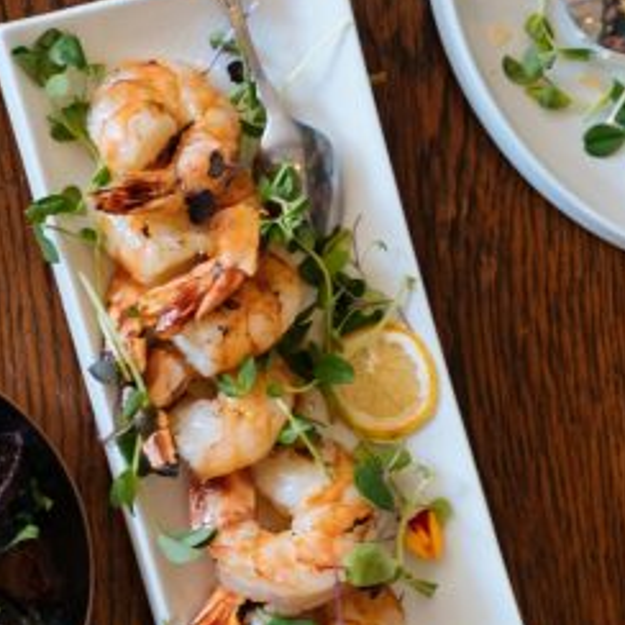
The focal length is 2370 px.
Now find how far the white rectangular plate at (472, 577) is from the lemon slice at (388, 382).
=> 3.6 inches
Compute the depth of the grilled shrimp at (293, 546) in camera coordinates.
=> 38.2 inches
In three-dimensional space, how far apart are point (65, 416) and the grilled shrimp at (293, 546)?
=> 4.9 inches
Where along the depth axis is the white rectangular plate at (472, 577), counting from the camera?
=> 39.8 inches
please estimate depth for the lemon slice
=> 39.5 inches
